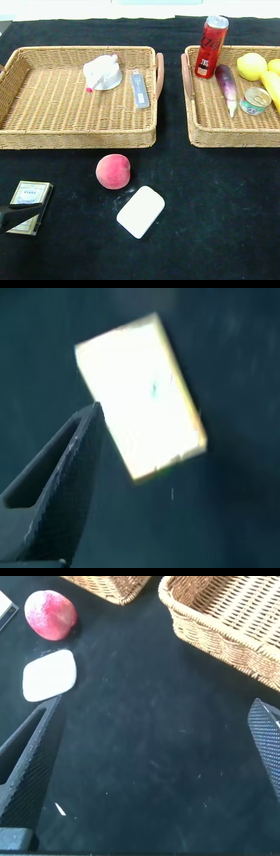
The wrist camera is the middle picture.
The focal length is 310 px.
Input: 10 cm: is the box at <142, 396> farther than that from the camera? (Y/N)
Output: Y
Input: Need depth of the spot at pixel <79, 435> from the camera. Give it in cm. No need to be exact.
Output: 10 cm
Input: How far is the spot at pixel <165, 337> to the box at <142, 396>, in cm? No need to be exact.
Output: 5 cm
